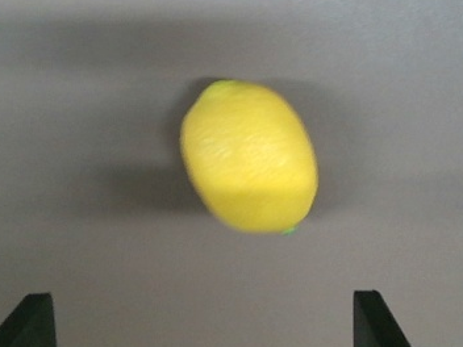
Input: How far is it, along the gripper's heading, from the fingertips to the lemon?
(1) 0.082 metres
(2) 0.038 metres
(3) 0.018 metres
(4) 0.176 metres
Output: (1)
Input: How big is the sideways gap from the hand to the lemon, and which way? Give it in meters.
Output: right: 0.017 metres
